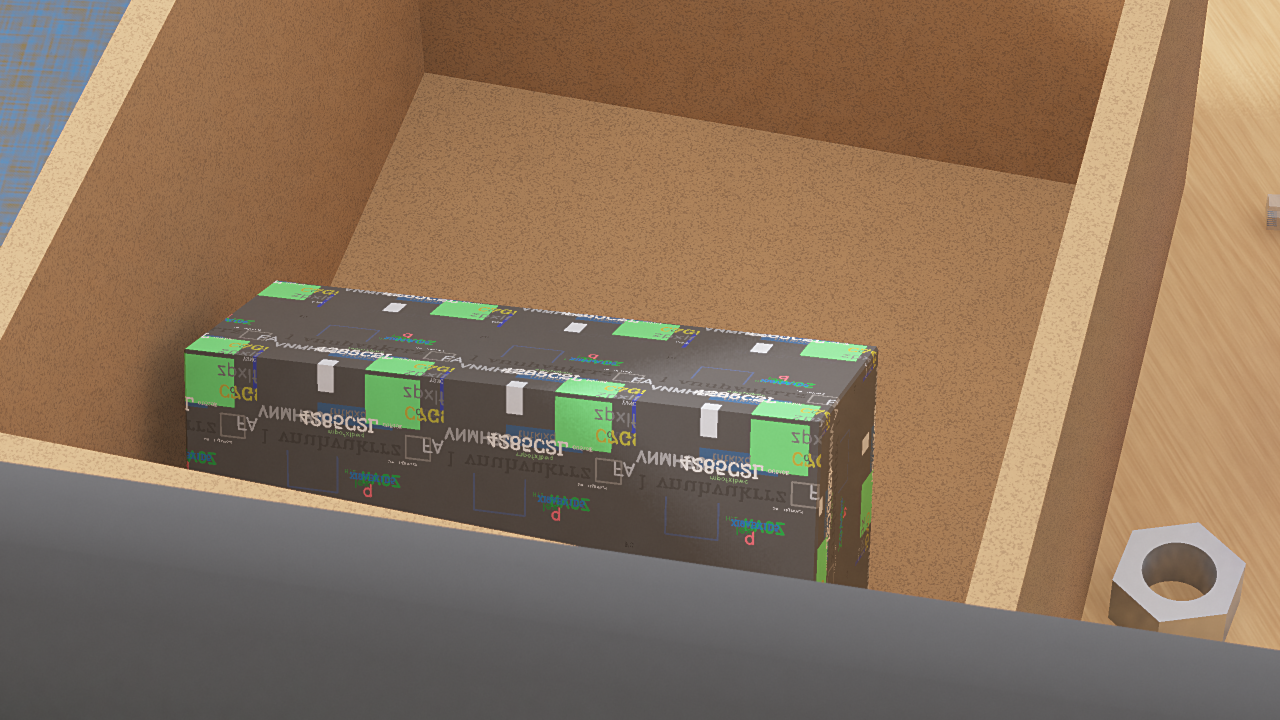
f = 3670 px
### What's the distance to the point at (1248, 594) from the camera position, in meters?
about 1.215 m

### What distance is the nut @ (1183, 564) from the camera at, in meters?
about 1.212 m

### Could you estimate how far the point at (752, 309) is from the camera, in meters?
about 1.301 m

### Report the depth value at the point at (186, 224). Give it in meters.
about 1.143 m

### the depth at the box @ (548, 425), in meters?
about 1.091 m

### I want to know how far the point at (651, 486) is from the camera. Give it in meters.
about 1.088 m

